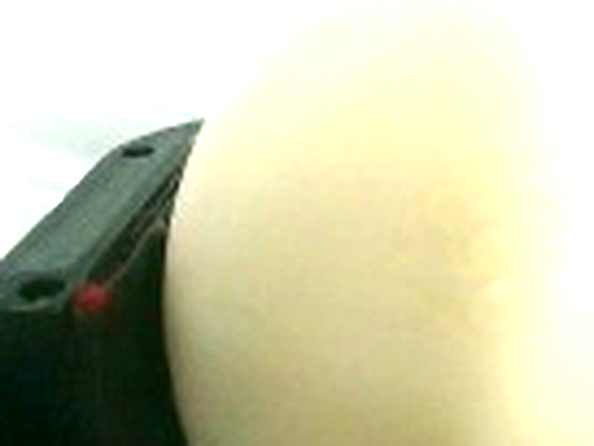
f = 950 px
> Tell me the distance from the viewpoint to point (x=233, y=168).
7.5 cm
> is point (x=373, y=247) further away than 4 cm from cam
yes
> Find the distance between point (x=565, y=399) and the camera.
6.8 cm
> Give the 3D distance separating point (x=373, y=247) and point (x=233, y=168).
1.3 cm
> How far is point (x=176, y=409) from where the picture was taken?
8.6 cm
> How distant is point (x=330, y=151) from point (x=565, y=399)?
2.5 cm
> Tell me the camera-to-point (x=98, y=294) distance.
7.5 cm
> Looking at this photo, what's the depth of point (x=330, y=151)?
7.0 cm
